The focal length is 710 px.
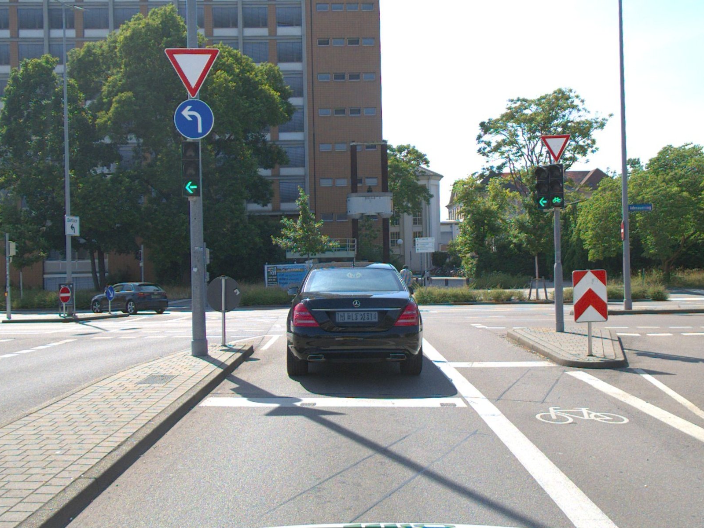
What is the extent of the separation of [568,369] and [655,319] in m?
8.98

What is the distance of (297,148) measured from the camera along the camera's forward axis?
76.9 metres

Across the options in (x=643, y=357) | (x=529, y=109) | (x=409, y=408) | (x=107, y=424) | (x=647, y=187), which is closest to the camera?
(x=107, y=424)

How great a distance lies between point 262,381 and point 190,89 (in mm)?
4560

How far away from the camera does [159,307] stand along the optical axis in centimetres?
3192

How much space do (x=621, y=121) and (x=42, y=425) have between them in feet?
68.2

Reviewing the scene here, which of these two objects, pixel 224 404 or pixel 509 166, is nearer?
pixel 224 404

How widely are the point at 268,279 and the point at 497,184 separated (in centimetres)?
3628

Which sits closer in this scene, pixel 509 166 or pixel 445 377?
pixel 445 377

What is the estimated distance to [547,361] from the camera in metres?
11.0

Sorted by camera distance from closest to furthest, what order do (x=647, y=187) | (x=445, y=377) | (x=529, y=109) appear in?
(x=445, y=377), (x=647, y=187), (x=529, y=109)

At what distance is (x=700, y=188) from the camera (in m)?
39.3

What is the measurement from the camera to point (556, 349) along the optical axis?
36.8 feet

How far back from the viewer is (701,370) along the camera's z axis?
9.91 m

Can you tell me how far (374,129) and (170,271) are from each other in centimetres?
2822

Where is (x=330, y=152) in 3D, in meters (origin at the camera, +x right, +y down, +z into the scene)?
(-2.37, -11.51, 76.75)

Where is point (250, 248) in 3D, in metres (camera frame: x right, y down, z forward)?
(-8.19, -1.20, 57.56)

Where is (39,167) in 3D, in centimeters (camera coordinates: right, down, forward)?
(-2055, -605, 4704)

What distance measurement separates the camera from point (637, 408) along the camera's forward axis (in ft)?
24.3

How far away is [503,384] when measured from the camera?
8.86m

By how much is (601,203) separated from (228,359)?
37312mm

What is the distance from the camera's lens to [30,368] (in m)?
11.4
